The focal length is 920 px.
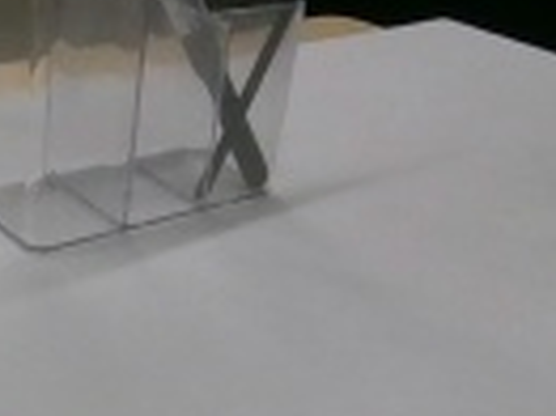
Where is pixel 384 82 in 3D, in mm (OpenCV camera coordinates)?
(62, -75, 599)

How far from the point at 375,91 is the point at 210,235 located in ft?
0.762

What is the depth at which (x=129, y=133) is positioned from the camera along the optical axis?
1.138 feet

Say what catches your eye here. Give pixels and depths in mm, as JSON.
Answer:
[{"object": "organizer", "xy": [120, 87], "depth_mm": 335}]

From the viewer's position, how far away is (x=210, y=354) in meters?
0.300

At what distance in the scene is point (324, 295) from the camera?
34.8 cm

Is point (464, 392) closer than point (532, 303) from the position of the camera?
Yes

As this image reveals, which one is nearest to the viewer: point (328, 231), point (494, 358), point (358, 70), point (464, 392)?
point (464, 392)

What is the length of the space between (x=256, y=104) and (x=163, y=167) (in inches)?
2.00

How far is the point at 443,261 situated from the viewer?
1.282 ft

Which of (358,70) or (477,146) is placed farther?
(358,70)

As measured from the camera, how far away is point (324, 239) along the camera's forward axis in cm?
39.0

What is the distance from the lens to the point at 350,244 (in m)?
0.391

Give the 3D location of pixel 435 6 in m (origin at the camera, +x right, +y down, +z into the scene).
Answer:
(0.209, -0.276, 1.379)

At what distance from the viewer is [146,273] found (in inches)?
13.44

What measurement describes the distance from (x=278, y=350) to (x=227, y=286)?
4.2 cm

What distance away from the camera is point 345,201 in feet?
1.405

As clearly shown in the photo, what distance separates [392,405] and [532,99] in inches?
14.15
